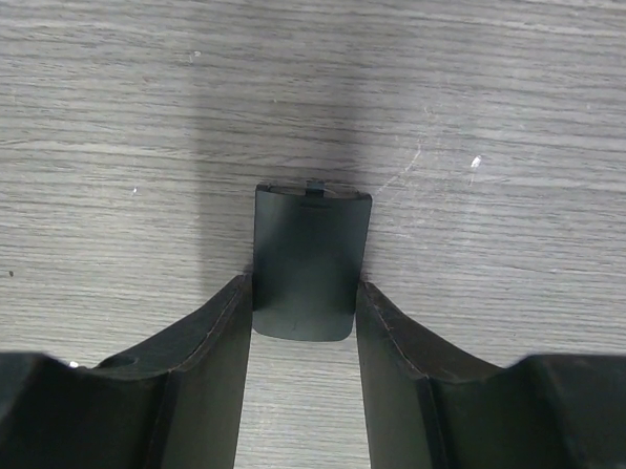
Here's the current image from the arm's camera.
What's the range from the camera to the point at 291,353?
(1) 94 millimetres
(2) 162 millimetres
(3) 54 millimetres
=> 2
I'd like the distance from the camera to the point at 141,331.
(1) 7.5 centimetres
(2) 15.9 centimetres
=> 2
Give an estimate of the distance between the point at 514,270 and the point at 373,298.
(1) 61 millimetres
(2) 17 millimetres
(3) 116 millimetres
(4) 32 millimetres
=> 1
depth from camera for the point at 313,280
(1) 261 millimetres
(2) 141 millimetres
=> 2
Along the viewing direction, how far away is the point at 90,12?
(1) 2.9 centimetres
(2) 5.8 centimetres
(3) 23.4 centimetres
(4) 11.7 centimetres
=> 4
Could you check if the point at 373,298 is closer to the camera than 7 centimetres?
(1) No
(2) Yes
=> 1
